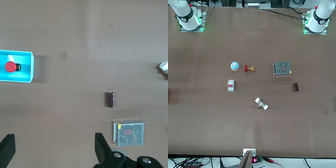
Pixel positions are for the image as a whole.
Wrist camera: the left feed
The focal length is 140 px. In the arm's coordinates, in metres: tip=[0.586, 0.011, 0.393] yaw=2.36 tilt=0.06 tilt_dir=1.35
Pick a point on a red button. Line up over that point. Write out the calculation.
Red button: pixel (10, 67)
Spot straight below the gripper: (59, 87)
Error right in the image ≈ -0.167 m
Error up in the image ≈ 0.088 m
Image right, in the arm's axes = (cos(yaw), sin(yaw)) = (cos(2.36), sin(2.36)) = (-0.710, 0.704)
Image up, in the arm's axes = (-sin(yaw), cos(yaw)) = (-0.704, -0.710)
Move = error right × image right + error up × image up = -0.167 × (-0.710, 0.704) + 0.088 × (-0.704, -0.710) = (0.057, -0.180) m
Goal = tip + move = (0.586, 0.011) + (0.057, -0.180) = (0.643, -0.169) m
Distance to move = √(0.057² + (-0.180)²) = 0.189 m
Already lined up (within 0.02 m)? 0.189 ≥ 0.02, so no
